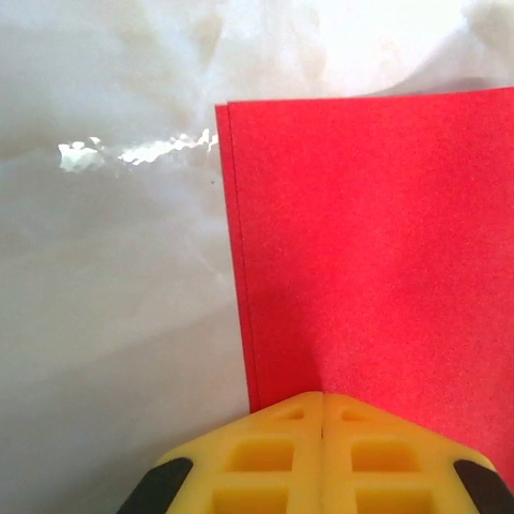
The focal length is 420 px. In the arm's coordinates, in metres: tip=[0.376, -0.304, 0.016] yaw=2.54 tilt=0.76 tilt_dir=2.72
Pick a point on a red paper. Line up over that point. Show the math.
Red paper: pixel (412, 246)
Where the gripper would land: (317, 410)
Offset right in the picture ~ 0.020 m
Offset up in the picture ~ 0.037 m
Picture right, in the arm's axes = (cos(yaw), sin(yaw)) = (cos(2.54), sin(2.54)) = (-0.824, 0.566)
Picture up, in the arm's axes = (-sin(yaw), cos(yaw)) = (-0.566, -0.824)
Move = offset right * picture right + offset up * picture up = 0.020 * (-0.824, 0.566) + 0.037 * (-0.566, -0.824) = (-0.037, -0.019) m
New position = tip + move = (0.376, -0.304) + (-0.037, -0.019) = (0.339, -0.323) m
Length of the move = sqrt((-0.037)**2 + (-0.019)**2) = 0.042 m
Lined up before the move (within 0.02 m)? 0.042 >= 0.02, so no
